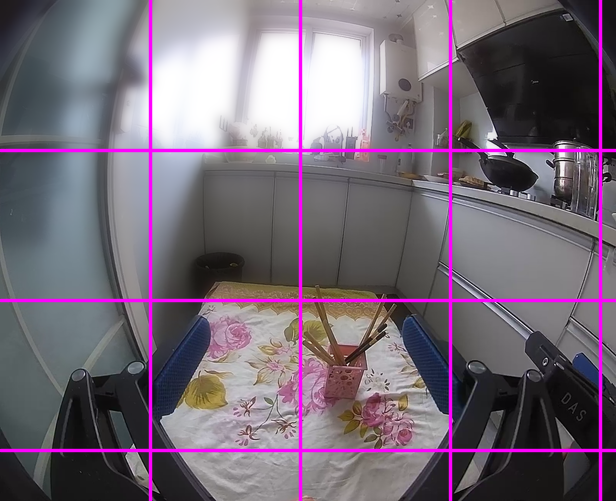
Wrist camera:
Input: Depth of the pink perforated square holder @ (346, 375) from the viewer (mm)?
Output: 411
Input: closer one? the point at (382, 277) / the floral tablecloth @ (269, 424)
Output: floral tablecloth @ (269, 424)
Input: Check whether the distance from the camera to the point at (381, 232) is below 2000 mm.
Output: Yes.
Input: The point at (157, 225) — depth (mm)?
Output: 733
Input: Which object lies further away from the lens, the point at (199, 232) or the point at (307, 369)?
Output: point at (199, 232)
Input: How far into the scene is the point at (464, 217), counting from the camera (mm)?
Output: 847
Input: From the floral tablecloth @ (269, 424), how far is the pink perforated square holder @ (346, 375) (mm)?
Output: 174
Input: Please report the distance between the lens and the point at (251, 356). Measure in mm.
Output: 537
